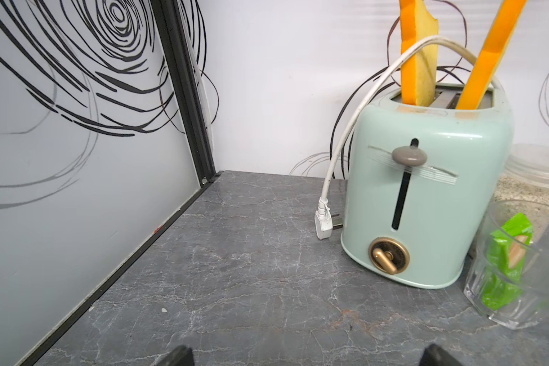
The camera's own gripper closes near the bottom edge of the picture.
<question>How far should the hand move laterally to line up with the green packet? Report lengths in cm. Use signs: + is left.</question>
<answer>-17.7</answer>
<question>In gripper-forward terms, how far away is the green packet from the tips? Report lengths in cm.</question>
<answer>10.4</answer>
